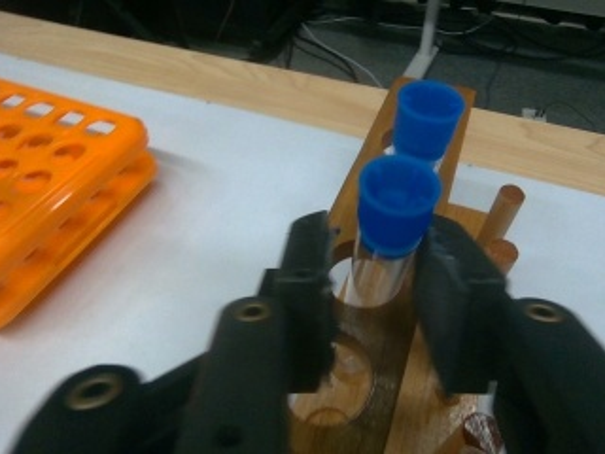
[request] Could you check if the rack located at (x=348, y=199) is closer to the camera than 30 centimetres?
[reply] yep
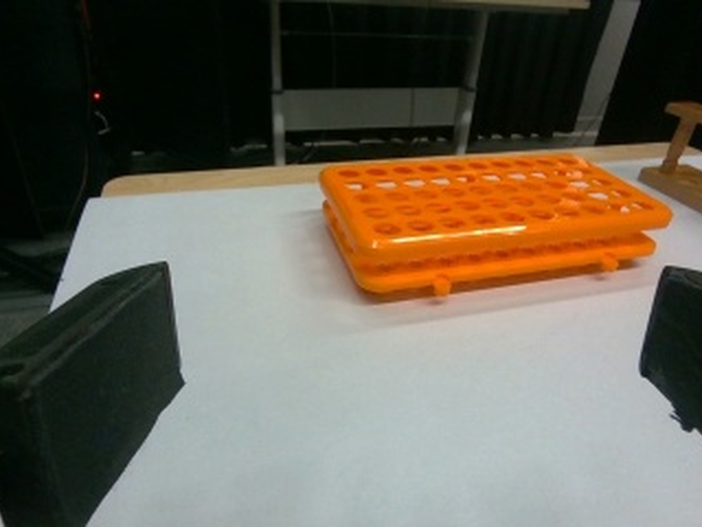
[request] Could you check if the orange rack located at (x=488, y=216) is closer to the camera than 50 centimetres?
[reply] yep
